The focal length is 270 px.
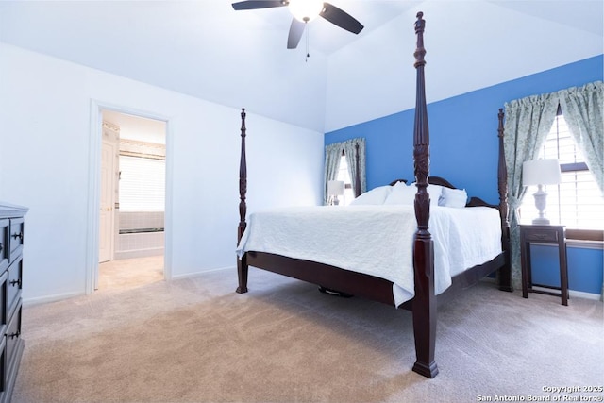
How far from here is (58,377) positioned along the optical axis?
4.58 ft

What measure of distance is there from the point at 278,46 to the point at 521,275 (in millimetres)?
3962

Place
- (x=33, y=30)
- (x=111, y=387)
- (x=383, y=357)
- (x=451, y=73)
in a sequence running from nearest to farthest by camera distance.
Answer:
(x=111, y=387), (x=383, y=357), (x=33, y=30), (x=451, y=73)

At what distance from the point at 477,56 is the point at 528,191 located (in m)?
1.66

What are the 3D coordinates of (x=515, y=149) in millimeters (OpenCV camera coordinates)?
(2407, -585, 3053)

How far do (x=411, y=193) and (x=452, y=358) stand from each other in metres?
2.10

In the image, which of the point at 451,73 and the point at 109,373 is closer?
the point at 109,373

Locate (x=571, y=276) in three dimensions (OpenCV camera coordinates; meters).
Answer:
(2.74, 0.76, 2.76)

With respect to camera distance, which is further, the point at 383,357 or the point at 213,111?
the point at 213,111

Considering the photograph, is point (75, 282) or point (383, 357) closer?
point (383, 357)

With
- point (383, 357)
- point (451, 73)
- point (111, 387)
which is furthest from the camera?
point (451, 73)

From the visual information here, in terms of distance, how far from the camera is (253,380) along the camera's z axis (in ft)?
4.55

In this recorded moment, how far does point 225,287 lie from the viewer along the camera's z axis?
3.08 m

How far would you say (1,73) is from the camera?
8.03ft

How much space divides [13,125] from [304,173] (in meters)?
3.72

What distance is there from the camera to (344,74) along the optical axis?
4.28 meters

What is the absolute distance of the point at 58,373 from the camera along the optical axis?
1440 mm

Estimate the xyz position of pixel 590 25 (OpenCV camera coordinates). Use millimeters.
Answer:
(2661, -1620, 2502)

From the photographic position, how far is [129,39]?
2.83 metres

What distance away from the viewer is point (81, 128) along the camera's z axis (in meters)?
2.84

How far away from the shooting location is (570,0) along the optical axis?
93.0 inches

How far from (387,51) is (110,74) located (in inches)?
133

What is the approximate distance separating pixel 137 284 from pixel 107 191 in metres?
2.30
